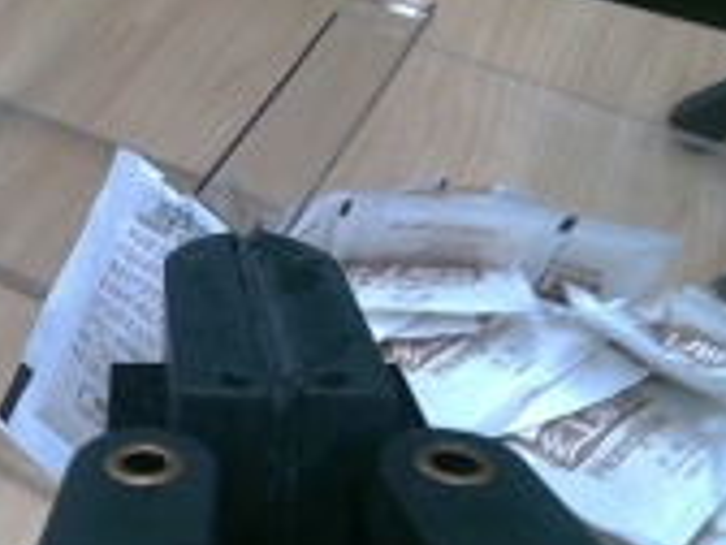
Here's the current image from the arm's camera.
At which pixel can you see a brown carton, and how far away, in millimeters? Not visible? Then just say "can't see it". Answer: can't see it
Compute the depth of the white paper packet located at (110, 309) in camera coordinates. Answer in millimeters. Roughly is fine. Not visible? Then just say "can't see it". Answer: 134 millimetres from the camera.
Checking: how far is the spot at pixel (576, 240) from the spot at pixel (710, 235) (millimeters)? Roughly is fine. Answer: approx 37 millimetres
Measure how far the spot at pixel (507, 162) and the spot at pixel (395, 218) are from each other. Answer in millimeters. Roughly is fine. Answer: Around 43 millimetres.
